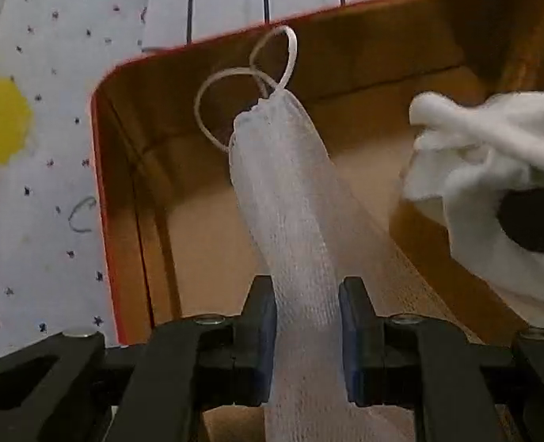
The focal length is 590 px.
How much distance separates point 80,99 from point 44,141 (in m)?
0.027

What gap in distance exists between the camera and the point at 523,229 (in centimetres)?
14.4

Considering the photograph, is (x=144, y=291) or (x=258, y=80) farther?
(x=258, y=80)

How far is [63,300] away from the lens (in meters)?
0.230

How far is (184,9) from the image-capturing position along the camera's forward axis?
282 mm

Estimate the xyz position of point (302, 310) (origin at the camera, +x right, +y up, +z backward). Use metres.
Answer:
(0.007, -0.022, -0.142)

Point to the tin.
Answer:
(123,176)

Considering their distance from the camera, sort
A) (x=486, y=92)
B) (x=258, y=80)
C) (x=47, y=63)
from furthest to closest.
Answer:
(x=47, y=63)
(x=486, y=92)
(x=258, y=80)

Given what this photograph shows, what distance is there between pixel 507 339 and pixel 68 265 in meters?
0.174

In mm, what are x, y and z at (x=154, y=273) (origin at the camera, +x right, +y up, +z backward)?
(-43, -20, -215)

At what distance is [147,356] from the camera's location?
0.299 ft

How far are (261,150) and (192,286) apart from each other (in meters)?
0.079

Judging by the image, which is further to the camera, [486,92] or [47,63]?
[47,63]

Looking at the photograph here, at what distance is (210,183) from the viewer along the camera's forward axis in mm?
239

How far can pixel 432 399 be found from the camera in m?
0.077

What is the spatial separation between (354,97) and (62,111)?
13.7 cm

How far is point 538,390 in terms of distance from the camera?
79mm

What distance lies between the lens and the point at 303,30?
0.666ft

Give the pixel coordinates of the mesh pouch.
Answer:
(293, 222)
